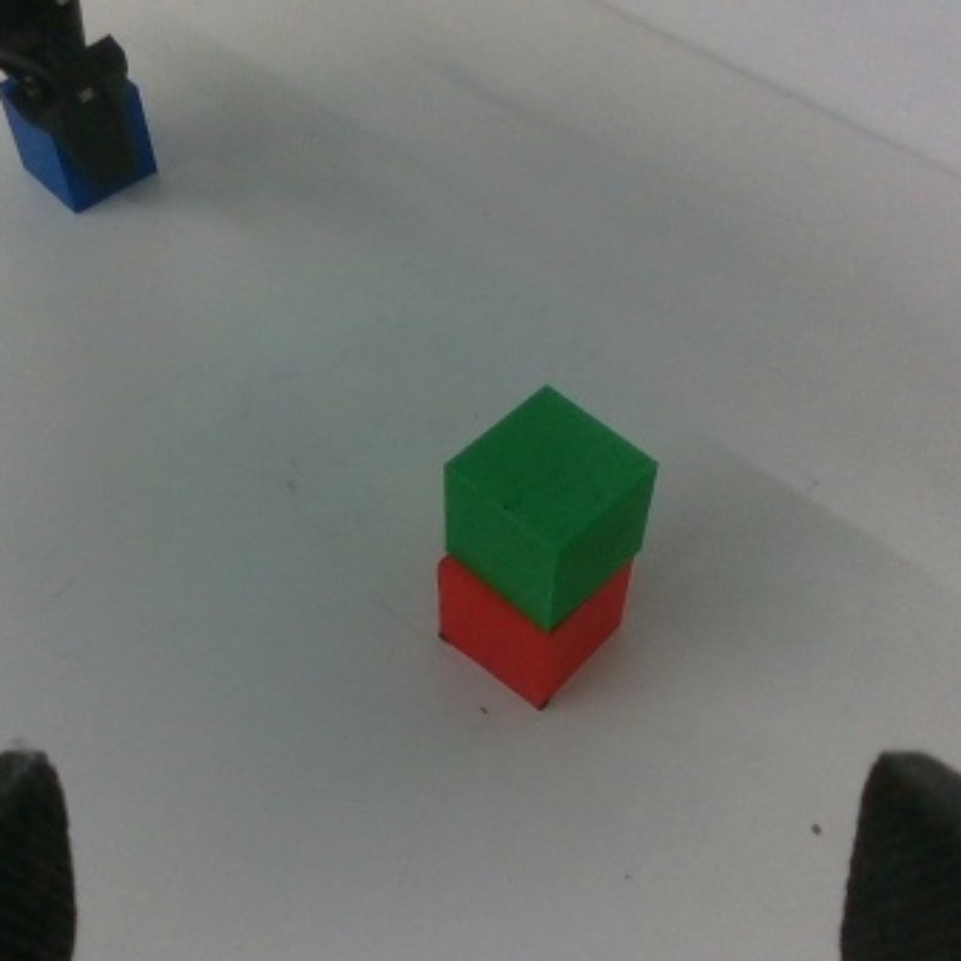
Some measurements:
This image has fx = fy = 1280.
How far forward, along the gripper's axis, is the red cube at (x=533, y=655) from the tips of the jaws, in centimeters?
Looks like 30.6 centimeters.
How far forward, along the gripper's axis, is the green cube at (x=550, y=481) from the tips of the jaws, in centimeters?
Looks like 28.8 centimeters.
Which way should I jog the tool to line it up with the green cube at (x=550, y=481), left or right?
Right.
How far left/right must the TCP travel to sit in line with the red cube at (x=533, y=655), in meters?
It comes to 0.044 meters right.
